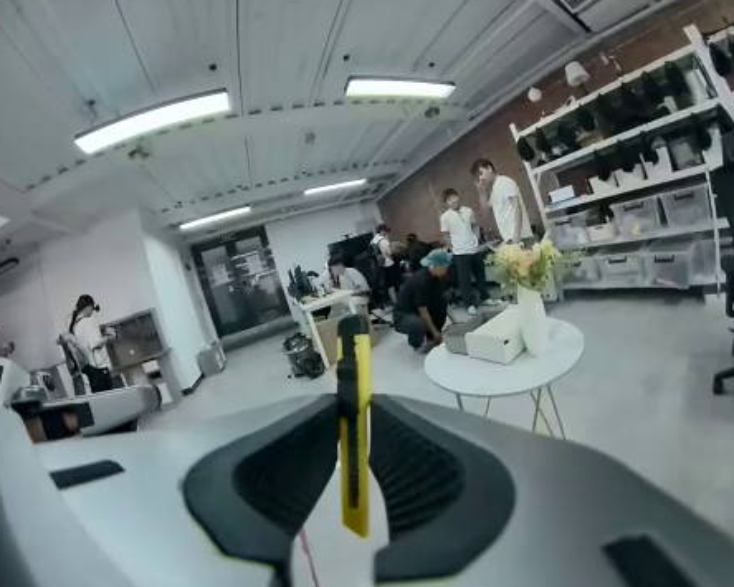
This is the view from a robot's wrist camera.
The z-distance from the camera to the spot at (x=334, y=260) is 337.0 centimetres.
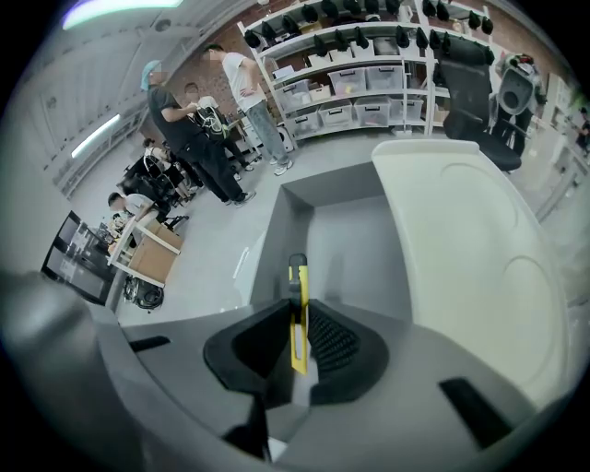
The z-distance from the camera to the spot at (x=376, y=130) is 164.6 centimetres.
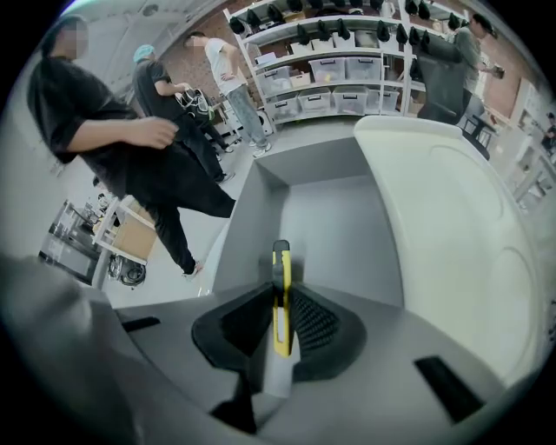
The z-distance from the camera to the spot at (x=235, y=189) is 138.3 centimetres.
